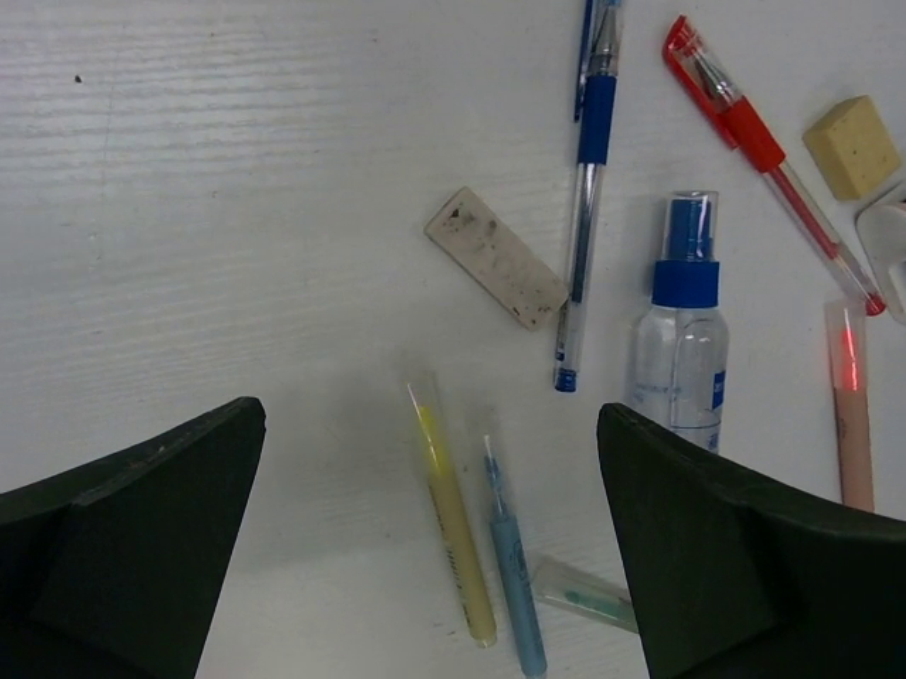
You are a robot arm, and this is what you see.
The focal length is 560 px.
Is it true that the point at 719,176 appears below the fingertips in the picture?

nope

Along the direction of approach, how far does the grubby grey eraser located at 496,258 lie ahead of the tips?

2.5 inches

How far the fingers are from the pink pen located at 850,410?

8.0 inches

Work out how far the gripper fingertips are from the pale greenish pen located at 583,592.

5.6 inches

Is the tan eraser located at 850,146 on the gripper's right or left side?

right

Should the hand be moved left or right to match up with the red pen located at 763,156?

right

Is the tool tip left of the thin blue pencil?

yep

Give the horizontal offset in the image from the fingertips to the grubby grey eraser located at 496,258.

0.9 inches right

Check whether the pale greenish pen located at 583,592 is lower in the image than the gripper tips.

yep

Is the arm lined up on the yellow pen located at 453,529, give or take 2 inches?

nope

